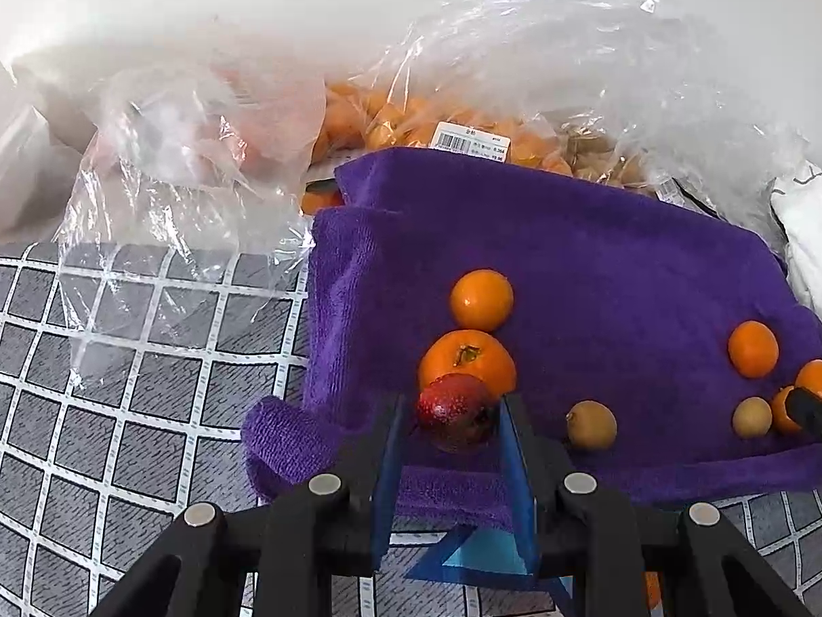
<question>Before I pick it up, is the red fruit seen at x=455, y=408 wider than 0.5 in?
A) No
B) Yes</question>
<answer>B)</answer>
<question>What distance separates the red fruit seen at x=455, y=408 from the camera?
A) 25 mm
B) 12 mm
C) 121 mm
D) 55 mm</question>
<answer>C)</answer>
